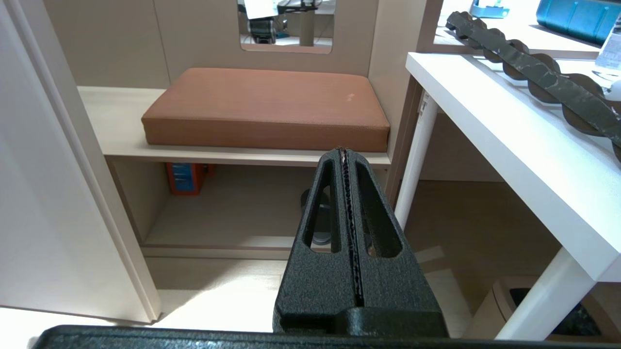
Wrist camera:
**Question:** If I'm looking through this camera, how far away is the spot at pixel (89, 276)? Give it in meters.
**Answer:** About 0.825 m

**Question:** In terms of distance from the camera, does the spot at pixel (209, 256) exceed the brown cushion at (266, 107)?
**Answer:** Yep

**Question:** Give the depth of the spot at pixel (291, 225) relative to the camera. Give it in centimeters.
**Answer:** About 117.9 cm

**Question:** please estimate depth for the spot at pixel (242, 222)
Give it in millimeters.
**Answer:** About 1180 mm

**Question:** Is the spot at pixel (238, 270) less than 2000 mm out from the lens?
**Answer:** Yep

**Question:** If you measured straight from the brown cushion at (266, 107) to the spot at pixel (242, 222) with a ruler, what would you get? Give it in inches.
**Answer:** About 18.3 in

